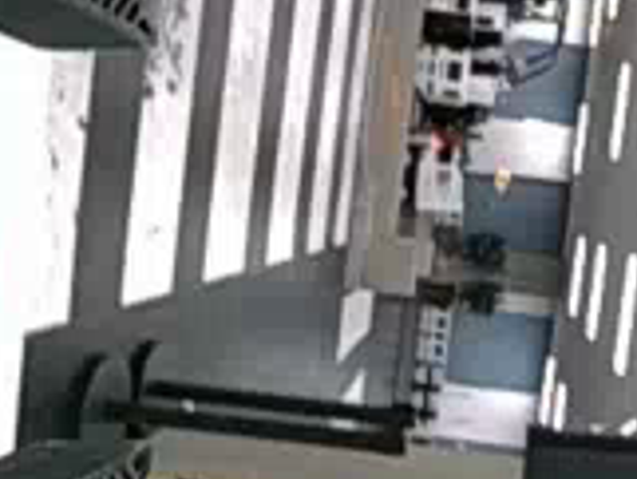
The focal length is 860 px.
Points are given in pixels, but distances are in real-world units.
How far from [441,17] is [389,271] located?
2799 mm

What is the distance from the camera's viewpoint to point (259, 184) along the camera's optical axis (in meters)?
3.81

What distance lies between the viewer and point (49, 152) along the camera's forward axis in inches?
81.08

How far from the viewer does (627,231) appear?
332.77 inches

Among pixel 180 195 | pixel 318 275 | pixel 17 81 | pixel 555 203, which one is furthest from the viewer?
pixel 555 203

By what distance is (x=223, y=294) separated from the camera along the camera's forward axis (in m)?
3.50

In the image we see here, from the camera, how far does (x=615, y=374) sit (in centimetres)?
802.1

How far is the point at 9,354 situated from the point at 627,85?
982.2 centimetres

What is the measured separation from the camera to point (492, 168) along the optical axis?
36.757 ft

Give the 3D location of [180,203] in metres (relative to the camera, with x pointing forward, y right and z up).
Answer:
(2.891, -0.437, 0.116)

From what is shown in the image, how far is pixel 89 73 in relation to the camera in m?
2.19

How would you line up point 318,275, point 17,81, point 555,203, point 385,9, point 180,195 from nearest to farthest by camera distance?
1. point 17,81
2. point 180,195
3. point 318,275
4. point 385,9
5. point 555,203

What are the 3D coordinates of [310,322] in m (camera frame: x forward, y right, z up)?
(5.288, -0.030, -0.507)

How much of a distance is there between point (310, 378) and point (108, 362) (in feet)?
10.32

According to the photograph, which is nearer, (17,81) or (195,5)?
(17,81)

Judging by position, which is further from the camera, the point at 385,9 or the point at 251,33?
the point at 385,9

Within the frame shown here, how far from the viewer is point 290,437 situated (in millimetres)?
2402

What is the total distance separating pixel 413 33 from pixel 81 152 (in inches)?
191.64

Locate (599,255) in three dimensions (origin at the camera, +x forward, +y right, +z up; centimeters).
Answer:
(971.7, 330.2, -18.6)

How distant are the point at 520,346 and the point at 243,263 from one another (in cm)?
806.0

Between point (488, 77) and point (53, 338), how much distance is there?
7222 millimetres

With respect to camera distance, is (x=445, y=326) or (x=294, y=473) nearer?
(x=294, y=473)

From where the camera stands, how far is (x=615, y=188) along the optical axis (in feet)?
30.87
